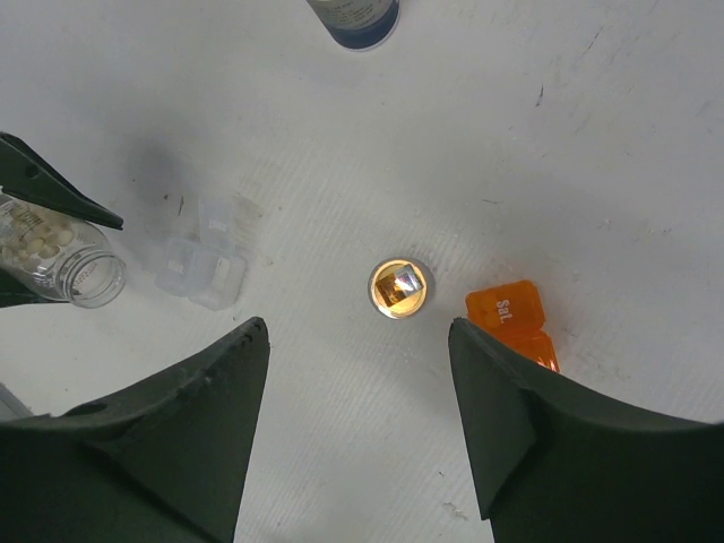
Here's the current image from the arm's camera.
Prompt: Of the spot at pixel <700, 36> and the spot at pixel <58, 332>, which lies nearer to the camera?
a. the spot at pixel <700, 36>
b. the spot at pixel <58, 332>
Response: a

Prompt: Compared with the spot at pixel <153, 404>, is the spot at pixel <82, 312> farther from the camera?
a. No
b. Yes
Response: b

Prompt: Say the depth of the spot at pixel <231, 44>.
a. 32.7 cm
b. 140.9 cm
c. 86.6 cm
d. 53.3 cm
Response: a

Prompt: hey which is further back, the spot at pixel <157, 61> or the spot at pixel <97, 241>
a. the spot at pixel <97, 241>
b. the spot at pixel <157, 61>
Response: b

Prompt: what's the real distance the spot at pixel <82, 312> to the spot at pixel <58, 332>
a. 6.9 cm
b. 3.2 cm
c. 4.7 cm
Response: b

